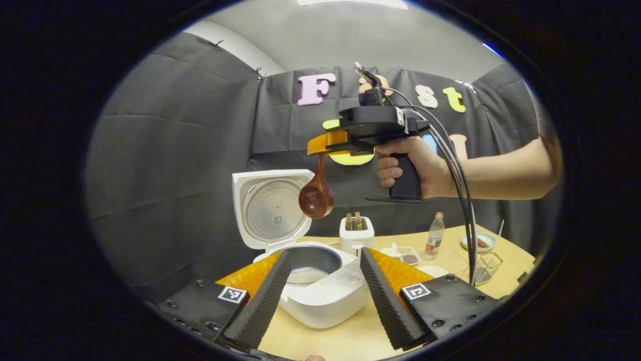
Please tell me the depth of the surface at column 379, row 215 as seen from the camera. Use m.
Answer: 0.95 meters.
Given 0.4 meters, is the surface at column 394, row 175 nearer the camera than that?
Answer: Yes.
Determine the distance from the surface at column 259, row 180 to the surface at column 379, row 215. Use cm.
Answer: 81 centimeters.
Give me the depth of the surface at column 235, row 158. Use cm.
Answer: 90 centimeters.
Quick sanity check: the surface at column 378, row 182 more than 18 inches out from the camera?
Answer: Yes.
